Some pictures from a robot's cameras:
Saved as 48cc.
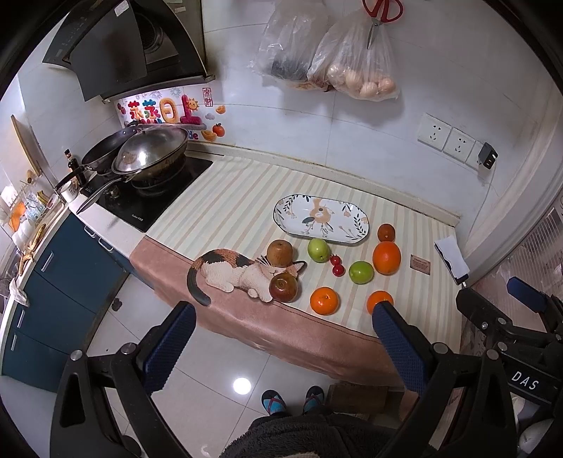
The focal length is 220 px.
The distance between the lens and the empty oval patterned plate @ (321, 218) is 62.6cm.
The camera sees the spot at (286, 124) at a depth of 65.3cm.
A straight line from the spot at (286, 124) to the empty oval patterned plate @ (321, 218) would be 34.2cm long.
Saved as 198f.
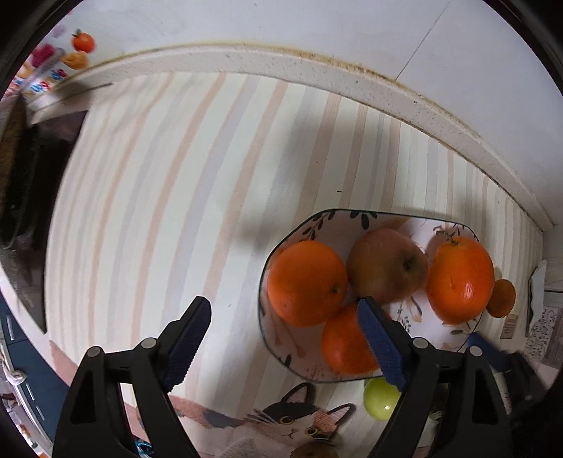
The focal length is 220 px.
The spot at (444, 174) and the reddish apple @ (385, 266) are 18.7cm apart.
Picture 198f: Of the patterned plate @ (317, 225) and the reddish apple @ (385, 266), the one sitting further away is the patterned plate.
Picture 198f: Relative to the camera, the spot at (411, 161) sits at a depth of 21.1cm.
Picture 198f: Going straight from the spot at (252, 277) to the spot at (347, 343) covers 10.3cm.
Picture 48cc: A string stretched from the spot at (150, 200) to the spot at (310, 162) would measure 60.4cm.
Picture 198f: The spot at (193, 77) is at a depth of 20.8cm.
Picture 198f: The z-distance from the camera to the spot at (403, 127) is 21.3cm.
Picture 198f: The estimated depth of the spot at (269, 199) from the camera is 20.2cm.
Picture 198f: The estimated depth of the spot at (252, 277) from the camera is 19.7cm.
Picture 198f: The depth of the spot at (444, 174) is 21.2cm.
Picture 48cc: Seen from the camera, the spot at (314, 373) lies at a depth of 101.8cm.
